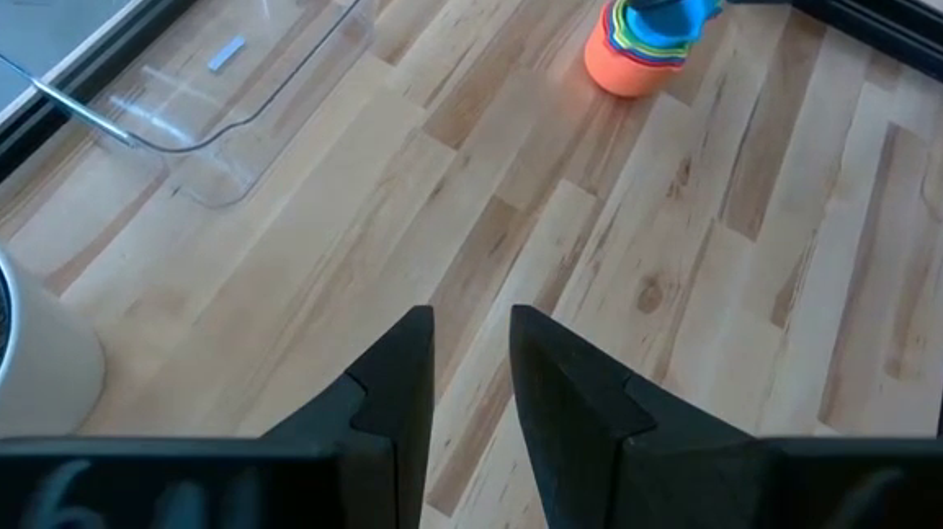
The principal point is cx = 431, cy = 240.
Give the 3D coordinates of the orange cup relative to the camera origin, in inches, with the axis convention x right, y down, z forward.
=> (7.1, -5.6, 18.5)
